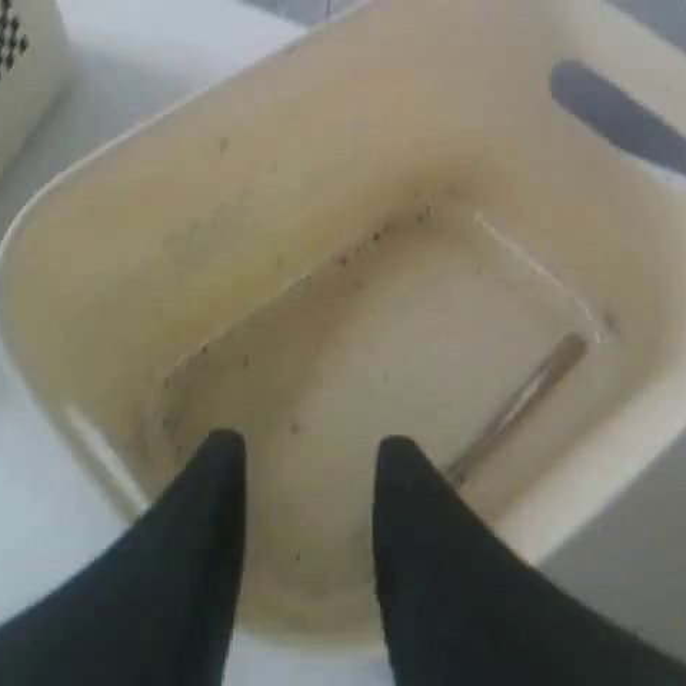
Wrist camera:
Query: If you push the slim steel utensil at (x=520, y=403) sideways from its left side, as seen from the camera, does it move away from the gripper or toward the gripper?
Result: away from the gripper
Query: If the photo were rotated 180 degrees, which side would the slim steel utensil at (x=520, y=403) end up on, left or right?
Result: left
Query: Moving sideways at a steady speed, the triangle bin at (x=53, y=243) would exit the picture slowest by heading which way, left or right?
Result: right
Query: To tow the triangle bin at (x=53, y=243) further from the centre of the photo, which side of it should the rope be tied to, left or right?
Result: left
